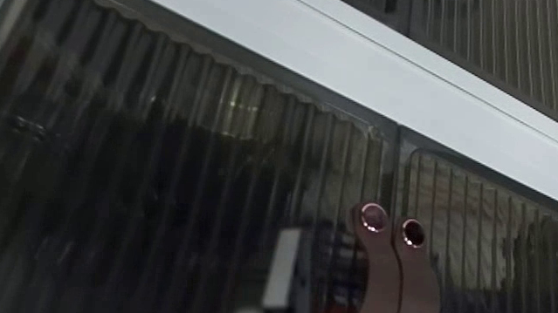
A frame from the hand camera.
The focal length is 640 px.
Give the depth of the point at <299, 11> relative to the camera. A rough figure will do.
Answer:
Approximately 14in.
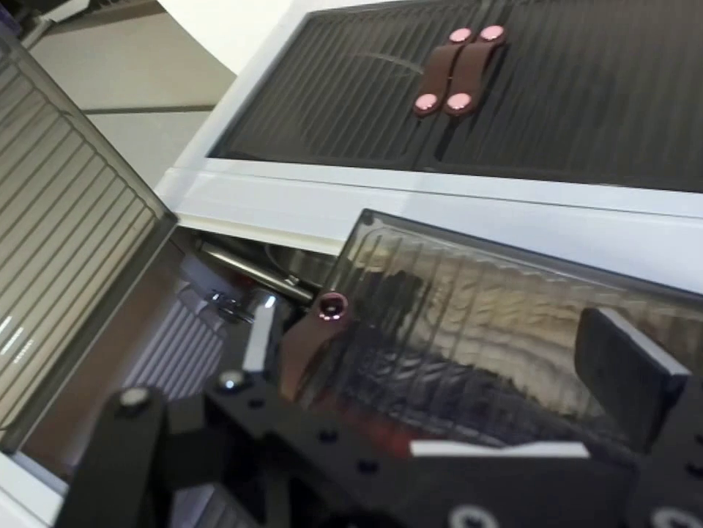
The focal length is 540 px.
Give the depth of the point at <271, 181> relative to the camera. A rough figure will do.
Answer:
Approximately 16in.
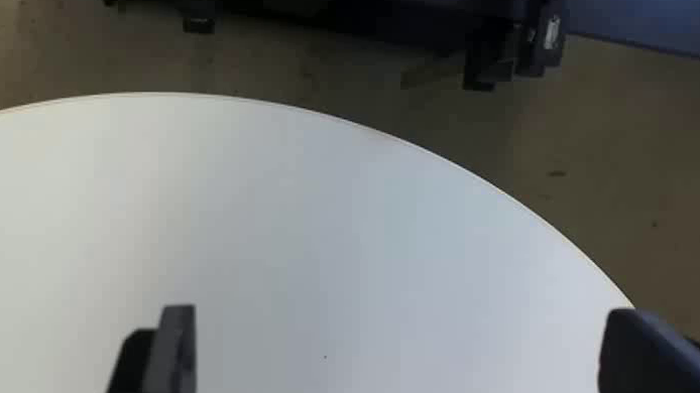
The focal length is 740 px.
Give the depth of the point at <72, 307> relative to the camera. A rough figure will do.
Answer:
Approximately 12in.
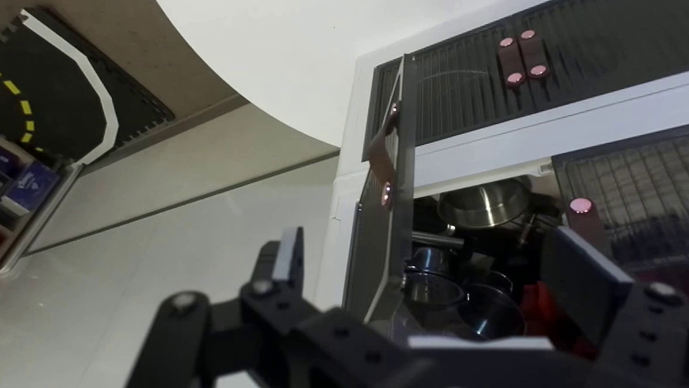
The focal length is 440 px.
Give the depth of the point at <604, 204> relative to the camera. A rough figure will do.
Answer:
Approximately 15in.
